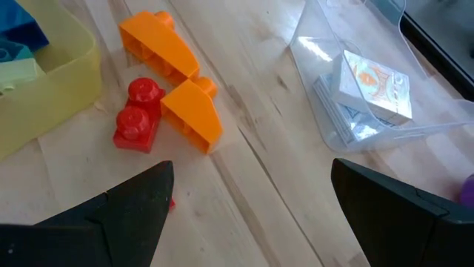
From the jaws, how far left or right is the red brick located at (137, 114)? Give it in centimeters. 9.5 centimeters left
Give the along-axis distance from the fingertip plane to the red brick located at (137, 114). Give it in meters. Roughly 0.102 meters
